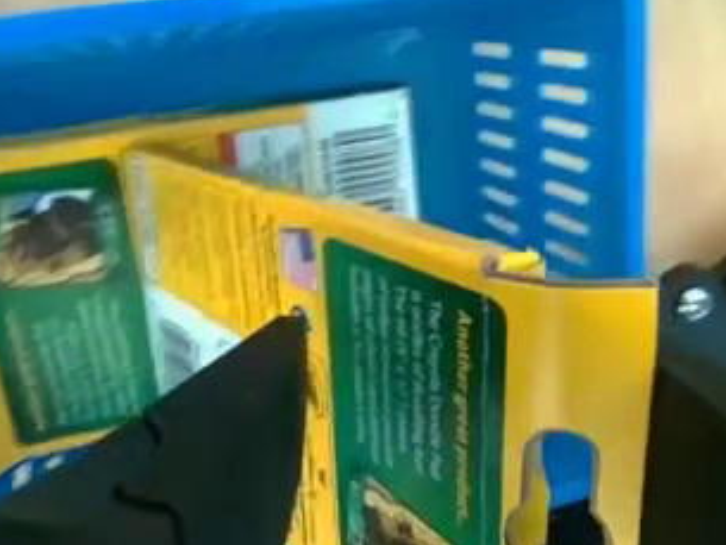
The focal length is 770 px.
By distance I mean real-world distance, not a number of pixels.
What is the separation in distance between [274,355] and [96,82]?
0.321 ft

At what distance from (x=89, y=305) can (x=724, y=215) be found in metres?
0.177

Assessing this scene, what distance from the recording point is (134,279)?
0.169 meters

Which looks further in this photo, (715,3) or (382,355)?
(715,3)

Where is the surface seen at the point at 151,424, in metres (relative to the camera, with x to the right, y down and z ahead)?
(-0.020, 0.014, 0.073)

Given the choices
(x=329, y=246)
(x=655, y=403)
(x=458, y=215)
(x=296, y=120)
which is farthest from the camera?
(x=458, y=215)

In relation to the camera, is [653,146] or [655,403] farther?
[653,146]

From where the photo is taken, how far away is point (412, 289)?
97 millimetres

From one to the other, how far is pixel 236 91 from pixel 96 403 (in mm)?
76

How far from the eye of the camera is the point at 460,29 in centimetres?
17.5

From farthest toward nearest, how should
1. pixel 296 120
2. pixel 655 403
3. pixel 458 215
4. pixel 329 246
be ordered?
pixel 458 215 → pixel 296 120 → pixel 329 246 → pixel 655 403

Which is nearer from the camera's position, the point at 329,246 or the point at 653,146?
the point at 329,246

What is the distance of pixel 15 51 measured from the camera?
0.111 metres

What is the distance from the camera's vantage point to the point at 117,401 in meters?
0.178

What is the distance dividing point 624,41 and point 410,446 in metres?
0.081

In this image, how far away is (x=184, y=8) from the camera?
11.4 cm

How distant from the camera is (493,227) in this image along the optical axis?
189mm

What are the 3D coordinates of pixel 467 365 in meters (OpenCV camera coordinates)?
(0.013, 0.011, 0.093)

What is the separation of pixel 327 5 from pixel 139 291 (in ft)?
0.266

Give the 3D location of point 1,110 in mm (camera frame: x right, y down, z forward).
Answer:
(-74, -33, 159)

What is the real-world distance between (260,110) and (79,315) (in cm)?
5.9

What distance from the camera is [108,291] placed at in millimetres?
168

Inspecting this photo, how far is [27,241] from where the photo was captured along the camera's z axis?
161 mm
